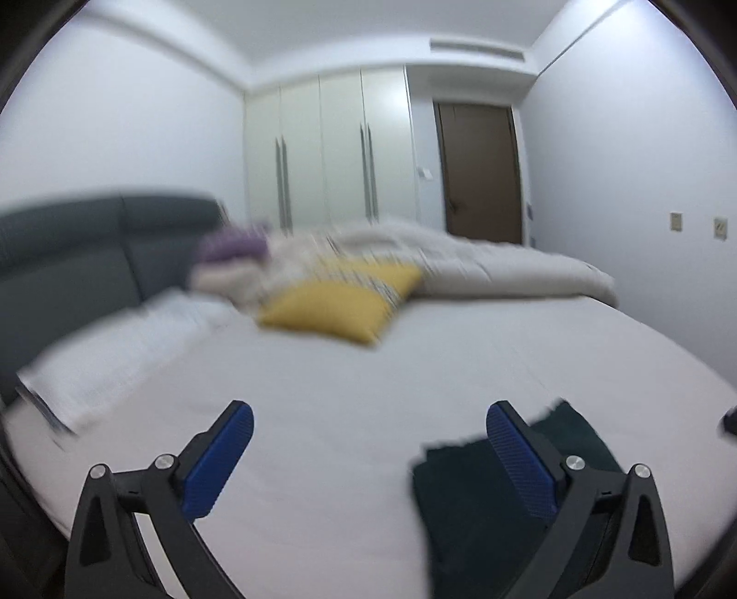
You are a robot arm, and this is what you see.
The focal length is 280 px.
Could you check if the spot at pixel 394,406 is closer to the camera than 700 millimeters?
yes
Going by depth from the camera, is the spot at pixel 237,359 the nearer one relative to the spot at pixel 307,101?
yes
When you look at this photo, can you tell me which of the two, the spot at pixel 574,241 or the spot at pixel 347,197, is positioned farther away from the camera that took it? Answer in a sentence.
The spot at pixel 347,197 sits farther back.
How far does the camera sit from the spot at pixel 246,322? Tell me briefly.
About 1005 millimeters.
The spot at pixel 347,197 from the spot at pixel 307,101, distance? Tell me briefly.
About 1247 millimeters.
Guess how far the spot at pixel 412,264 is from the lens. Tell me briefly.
Around 1014 millimeters.
